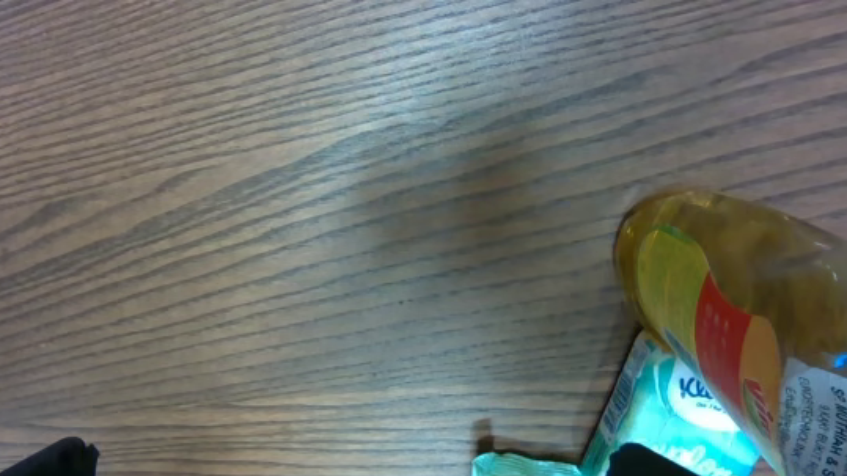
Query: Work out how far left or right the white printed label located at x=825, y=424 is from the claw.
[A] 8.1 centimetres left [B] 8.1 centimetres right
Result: B
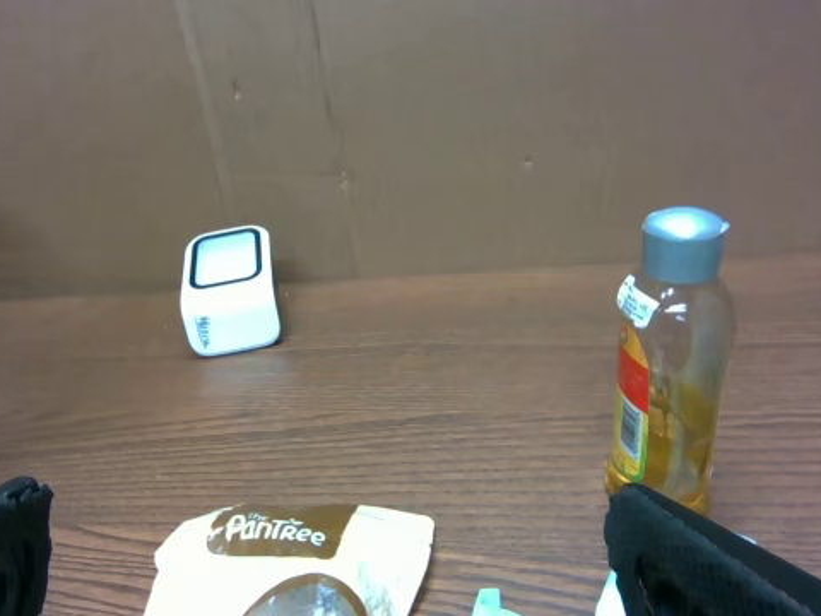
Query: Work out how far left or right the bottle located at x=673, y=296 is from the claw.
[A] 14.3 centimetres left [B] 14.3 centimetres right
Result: B
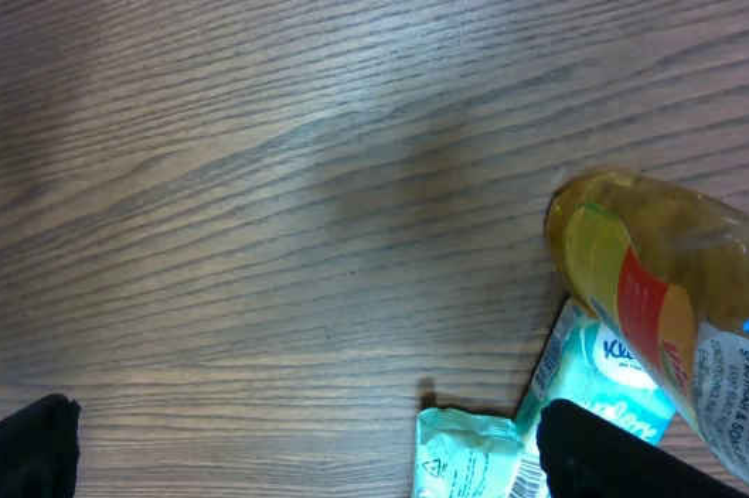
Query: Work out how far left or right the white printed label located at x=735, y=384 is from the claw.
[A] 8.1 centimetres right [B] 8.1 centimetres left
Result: A
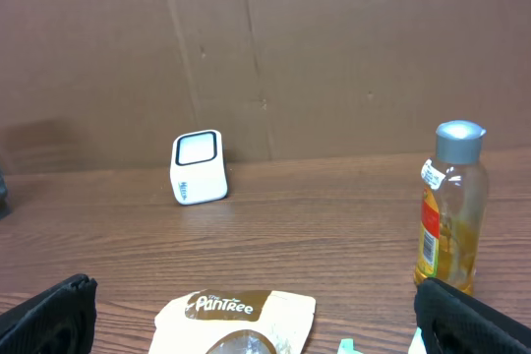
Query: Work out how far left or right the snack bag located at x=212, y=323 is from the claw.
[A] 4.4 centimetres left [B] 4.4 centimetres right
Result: A
